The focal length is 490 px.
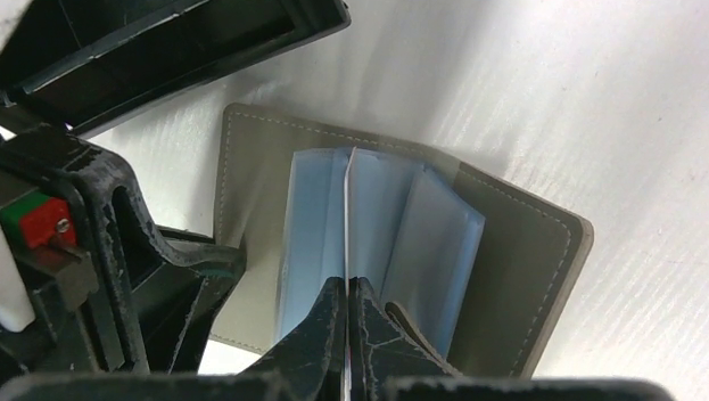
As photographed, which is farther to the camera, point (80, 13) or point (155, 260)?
point (80, 13)

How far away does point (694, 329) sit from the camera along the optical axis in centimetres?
17.5

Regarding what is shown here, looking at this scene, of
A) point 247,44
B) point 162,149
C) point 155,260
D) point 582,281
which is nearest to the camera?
point 155,260

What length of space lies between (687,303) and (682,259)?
0.017 meters

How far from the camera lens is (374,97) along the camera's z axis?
0.181 meters

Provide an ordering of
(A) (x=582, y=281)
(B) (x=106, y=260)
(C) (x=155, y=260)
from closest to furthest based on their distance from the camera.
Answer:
(B) (x=106, y=260)
(C) (x=155, y=260)
(A) (x=582, y=281)

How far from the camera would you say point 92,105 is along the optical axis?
0.552ft

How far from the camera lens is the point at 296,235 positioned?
0.165 m

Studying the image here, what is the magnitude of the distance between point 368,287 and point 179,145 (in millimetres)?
112

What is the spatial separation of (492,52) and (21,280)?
151mm

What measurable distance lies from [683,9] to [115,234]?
0.570ft

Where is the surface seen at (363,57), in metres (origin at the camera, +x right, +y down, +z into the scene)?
(0.003, -0.051, 0.178)

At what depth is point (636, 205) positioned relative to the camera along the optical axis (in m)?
0.171

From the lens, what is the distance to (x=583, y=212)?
174 millimetres

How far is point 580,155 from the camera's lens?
0.171m

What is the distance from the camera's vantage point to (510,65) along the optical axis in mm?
170

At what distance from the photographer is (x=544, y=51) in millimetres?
167

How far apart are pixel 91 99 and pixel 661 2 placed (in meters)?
0.187

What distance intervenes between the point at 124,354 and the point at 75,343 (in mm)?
25

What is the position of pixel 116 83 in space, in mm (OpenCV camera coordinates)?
(-78, -38, 163)

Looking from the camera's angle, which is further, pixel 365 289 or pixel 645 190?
pixel 645 190

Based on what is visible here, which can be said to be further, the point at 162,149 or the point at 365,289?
the point at 162,149

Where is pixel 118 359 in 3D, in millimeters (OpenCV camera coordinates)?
(-51, 34, 103)
